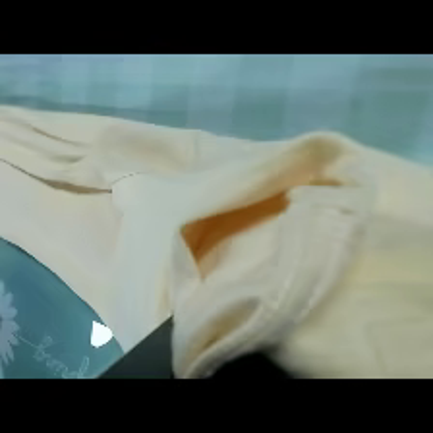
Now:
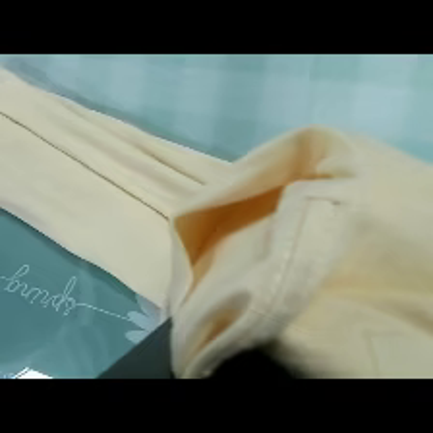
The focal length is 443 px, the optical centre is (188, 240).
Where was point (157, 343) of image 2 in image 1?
on the gripper
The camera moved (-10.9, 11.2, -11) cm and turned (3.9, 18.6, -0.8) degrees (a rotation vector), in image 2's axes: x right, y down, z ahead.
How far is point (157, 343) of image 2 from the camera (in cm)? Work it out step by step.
In image 1: it moves with the camera, so can't triangulate
Depth by eye ≈ 15.8 cm
